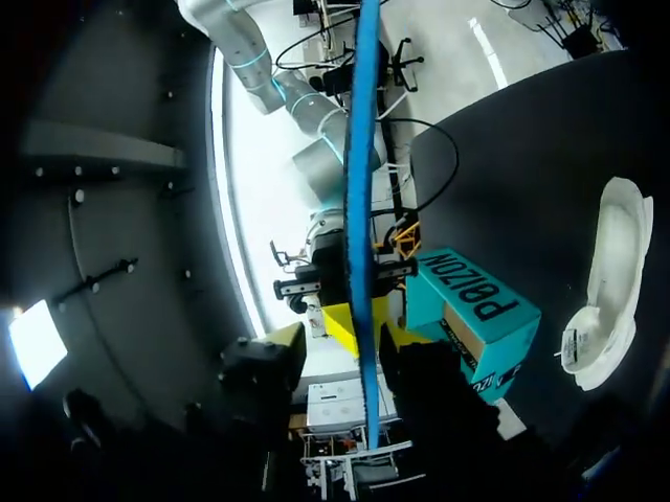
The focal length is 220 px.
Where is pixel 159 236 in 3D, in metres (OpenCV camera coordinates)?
(-2.232, -0.116, 2.062)

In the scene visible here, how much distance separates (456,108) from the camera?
1298mm

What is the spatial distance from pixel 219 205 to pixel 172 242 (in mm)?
836

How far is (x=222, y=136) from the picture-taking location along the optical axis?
2486mm

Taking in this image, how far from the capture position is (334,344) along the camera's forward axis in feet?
11.671

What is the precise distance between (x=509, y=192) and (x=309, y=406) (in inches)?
129.99

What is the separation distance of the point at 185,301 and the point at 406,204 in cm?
336.6

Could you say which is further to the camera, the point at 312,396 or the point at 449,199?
the point at 312,396

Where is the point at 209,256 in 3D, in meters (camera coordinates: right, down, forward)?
(-1.887, 0.153, 2.816)

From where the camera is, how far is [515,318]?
0.932 feet

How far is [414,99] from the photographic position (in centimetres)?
191.1

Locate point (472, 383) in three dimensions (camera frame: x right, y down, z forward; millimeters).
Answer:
(240, 247, 286)

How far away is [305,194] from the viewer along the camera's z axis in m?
0.337

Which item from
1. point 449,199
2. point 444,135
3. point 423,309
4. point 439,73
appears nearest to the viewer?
point 444,135

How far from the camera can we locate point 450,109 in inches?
54.54

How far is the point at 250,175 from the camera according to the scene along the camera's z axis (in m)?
2.819

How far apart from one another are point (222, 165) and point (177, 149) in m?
0.817

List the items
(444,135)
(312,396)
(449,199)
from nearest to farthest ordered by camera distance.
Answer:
1. (444,135)
2. (449,199)
3. (312,396)

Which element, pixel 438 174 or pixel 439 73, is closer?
pixel 438 174

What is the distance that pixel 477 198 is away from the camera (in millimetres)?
455

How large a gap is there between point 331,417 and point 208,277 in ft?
8.723

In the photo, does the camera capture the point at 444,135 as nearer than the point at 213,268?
Yes

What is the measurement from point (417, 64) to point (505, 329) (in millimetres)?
2395
